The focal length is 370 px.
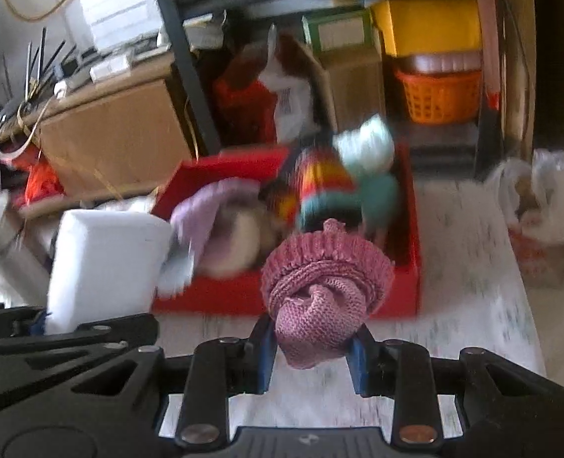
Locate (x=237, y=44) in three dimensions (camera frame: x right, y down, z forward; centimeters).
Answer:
(-11.9, -46.6, 85.4)

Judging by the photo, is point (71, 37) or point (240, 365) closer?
point (240, 365)

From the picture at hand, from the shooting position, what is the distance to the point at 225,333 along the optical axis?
35.1 cm

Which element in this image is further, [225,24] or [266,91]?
[225,24]

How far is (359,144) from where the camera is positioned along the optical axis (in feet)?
1.08

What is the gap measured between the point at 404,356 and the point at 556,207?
563 millimetres

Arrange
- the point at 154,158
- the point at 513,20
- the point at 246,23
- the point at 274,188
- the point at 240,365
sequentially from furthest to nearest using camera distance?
the point at 246,23 > the point at 154,158 > the point at 513,20 > the point at 274,188 > the point at 240,365

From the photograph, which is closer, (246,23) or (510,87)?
(510,87)

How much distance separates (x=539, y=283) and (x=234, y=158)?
57.4 centimetres

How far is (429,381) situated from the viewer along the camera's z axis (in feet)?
0.24

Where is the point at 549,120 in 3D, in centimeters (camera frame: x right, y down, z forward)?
(67.0, -28.2, 73.2)

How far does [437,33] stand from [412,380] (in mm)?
704

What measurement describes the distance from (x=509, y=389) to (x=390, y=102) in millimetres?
820

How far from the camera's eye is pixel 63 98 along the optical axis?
29.37 inches

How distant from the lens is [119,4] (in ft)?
2.74

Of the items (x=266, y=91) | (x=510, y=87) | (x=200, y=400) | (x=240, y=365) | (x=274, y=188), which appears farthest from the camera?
(x=266, y=91)

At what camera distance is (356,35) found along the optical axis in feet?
2.28

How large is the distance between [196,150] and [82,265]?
0.67 metres

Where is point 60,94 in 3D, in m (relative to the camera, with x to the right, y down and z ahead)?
(-0.552, -0.332, 0.757)

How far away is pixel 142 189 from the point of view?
860 millimetres

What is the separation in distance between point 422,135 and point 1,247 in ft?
2.49

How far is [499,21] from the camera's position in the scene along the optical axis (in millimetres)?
459

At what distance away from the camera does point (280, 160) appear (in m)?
0.44
